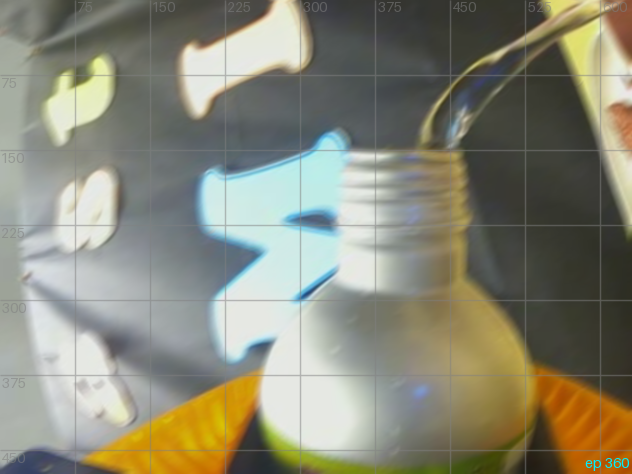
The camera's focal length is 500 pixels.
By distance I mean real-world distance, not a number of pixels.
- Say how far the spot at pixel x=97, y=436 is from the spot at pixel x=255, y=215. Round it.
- 0.67 metres
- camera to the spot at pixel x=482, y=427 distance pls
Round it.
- 0.09 metres
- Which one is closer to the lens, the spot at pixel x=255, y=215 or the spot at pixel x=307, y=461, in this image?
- The spot at pixel x=307, y=461
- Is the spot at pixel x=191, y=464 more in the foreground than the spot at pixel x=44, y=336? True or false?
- True
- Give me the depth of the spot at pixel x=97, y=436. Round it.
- 0.91 metres
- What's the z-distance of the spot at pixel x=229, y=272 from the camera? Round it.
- 0.77 metres
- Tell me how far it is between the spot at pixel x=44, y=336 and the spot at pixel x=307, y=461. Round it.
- 1.12 metres
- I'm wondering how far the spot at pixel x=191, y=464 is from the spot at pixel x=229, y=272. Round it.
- 0.68 metres
